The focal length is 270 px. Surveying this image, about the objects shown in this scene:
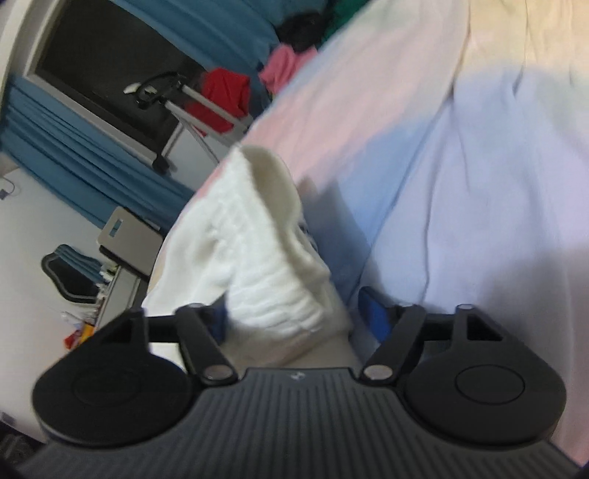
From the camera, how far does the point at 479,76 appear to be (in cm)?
15.3

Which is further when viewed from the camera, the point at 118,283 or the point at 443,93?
the point at 118,283

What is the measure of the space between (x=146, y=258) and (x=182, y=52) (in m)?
1.28

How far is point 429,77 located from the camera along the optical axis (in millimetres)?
193

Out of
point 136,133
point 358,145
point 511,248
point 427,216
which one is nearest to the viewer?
point 511,248

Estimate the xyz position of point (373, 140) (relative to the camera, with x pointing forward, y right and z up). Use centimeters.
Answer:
(21.0, 5.9, 7.5)

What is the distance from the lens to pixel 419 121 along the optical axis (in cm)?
18.1

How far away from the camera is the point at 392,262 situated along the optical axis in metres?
0.15

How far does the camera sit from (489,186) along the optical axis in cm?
12.0

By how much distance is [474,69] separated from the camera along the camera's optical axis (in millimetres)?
159

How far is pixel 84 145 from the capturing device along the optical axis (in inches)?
56.58

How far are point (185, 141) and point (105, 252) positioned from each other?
0.90 meters

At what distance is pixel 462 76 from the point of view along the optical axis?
16.6 cm

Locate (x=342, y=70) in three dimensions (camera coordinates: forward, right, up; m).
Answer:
(0.325, 0.056, 0.221)

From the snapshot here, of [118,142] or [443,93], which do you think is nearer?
[443,93]

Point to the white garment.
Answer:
(272, 265)

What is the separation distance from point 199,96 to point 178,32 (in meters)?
0.49

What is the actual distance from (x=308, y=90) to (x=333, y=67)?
0.174 feet
